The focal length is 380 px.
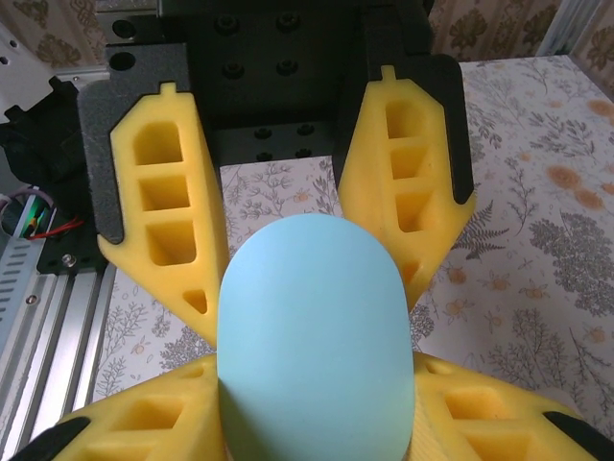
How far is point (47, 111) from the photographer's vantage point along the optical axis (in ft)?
1.102

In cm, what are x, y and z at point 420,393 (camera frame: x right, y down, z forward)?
(2.1, 3.1, 7.0)

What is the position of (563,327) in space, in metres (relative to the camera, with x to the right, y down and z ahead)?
(0.247, 0.094, 0.360)

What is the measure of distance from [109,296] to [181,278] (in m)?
0.356

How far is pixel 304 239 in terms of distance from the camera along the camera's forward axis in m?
0.080

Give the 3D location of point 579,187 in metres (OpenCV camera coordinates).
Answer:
(0.340, -0.053, 0.466)

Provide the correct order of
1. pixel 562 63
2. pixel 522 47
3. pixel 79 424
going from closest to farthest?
pixel 79 424 < pixel 562 63 < pixel 522 47

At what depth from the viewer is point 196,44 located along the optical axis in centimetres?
10.1

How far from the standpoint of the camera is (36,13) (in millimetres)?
564

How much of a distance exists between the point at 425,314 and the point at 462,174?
300 millimetres

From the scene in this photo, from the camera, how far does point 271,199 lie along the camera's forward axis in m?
0.459

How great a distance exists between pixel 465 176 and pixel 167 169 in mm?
74

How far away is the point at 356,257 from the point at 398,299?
0.012 m

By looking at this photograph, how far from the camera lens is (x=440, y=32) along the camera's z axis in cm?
66.6

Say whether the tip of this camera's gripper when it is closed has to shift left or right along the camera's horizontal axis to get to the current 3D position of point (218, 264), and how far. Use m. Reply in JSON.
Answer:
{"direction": "left", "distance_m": 0.023}

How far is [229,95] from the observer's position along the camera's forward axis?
12.1cm

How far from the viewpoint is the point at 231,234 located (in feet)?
1.403

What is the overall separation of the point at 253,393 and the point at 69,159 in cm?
37.6

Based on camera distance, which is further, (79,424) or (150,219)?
(150,219)

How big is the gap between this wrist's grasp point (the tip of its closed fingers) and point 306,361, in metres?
0.022

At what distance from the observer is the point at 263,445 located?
7.1 centimetres

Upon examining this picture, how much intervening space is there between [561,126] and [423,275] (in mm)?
577

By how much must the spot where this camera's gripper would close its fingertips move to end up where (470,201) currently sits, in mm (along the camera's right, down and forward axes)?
(40, -43, 3)

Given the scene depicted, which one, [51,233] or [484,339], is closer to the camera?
[484,339]

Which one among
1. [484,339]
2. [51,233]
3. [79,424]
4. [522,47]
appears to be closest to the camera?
[79,424]

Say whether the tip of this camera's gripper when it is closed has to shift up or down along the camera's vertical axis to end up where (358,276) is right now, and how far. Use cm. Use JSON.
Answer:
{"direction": "up", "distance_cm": 2.6}

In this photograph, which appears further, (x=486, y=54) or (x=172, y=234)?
(x=486, y=54)
